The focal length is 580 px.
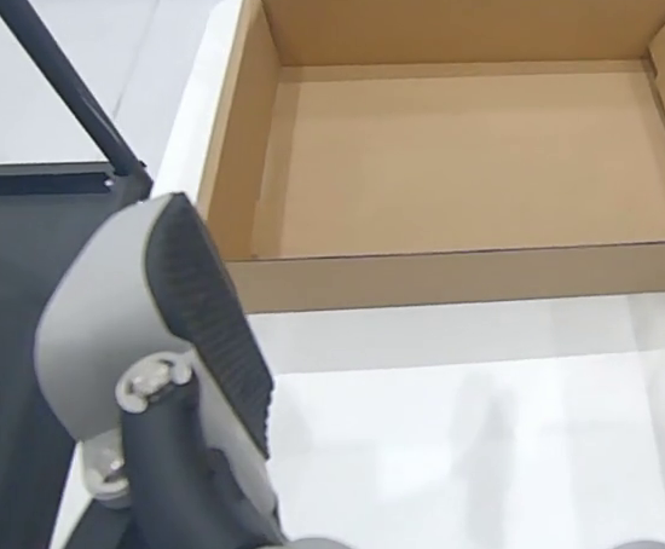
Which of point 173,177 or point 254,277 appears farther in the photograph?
point 173,177

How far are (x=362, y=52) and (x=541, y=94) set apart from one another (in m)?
0.137

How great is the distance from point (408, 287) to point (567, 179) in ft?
0.476

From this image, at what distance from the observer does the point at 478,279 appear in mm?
302

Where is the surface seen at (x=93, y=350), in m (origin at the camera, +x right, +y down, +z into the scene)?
(-0.035, 0.011, 0.094)

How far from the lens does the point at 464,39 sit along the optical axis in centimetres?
40.5

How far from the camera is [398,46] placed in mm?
415

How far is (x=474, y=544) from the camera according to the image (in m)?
0.275

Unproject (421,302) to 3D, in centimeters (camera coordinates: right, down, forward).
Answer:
(5.0, 1.6, 32.7)

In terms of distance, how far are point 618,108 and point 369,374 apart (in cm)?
26.5

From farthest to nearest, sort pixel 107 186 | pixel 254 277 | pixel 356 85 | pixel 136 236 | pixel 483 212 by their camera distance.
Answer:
pixel 107 186, pixel 356 85, pixel 483 212, pixel 254 277, pixel 136 236

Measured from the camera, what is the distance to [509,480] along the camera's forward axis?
0.931 feet

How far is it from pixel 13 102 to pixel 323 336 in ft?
3.808

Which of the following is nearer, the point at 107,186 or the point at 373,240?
the point at 373,240

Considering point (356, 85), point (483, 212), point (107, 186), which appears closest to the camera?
point (483, 212)

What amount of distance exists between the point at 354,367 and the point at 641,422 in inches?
6.05

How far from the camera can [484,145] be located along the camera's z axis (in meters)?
0.385

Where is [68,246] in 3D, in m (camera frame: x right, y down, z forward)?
(-0.243, -0.028, 0.590)

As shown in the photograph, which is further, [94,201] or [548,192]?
[94,201]

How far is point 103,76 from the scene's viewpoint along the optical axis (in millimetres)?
1249

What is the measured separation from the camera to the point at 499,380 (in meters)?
0.306

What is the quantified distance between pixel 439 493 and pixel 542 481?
51 millimetres

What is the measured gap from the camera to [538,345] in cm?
31.1
